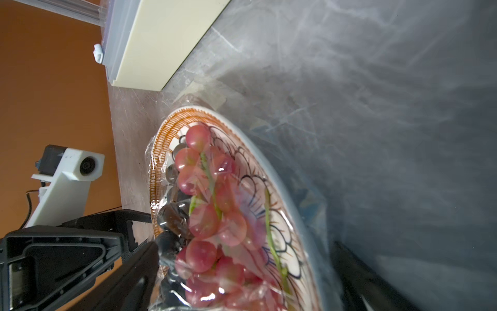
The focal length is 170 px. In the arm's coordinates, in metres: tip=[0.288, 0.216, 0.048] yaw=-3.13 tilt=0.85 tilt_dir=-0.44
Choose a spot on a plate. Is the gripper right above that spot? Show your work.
Plate: pixel (295, 246)
Spot straight below the gripper: (284, 224)
Offset right in the picture ≈ 0.031 m
Offset up in the picture ≈ 0.019 m (measured parallel to the ground, though from here the point appears below the landing spot)
Picture right, in the arm's axes = (cos(yaw), sin(yaw)) = (cos(-3.13), sin(-3.13)) = (-1.000, -0.012)
Picture up, in the arm's axes = (-sin(yaw), cos(yaw)) = (0.012, -1.000)
Move = offset right × picture right + offset up × picture up = 0.031 × (-1.000, -0.012) + 0.019 × (0.012, -1.000) = (-0.031, -0.019) m
Target = tip + move = (0.288, 0.216) + (-0.031, -0.019) = (0.257, 0.197) m
Distance to move = √((-0.031)² + (-0.019)²) = 0.036 m
Lined up (within 0.02 m)? 0.036 ≥ 0.02, so no
